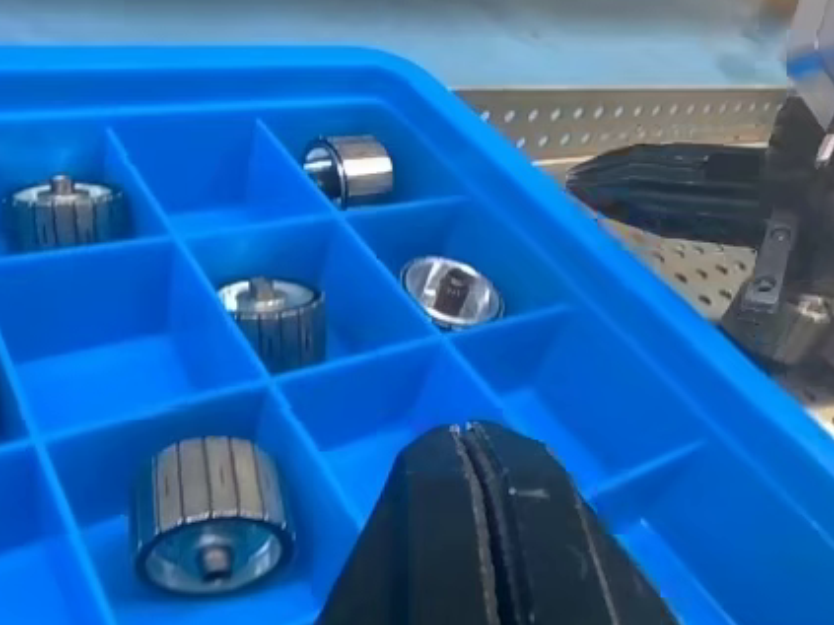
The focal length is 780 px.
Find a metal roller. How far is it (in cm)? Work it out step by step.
Position in the image: (211, 533)
Opposite edges: (130, 528), (286, 503)
Size in pixels = sqrt((286 - 130)^2 + (528 - 503)^2) = 158 px
Actual size ≈ 3.1 cm
Distance = focal length * actual size / size in pixels = 780 * 3.1 / 158 = 15.3 cm
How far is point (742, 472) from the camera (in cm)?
19.3
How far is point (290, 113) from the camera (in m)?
0.260
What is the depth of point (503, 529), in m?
0.072
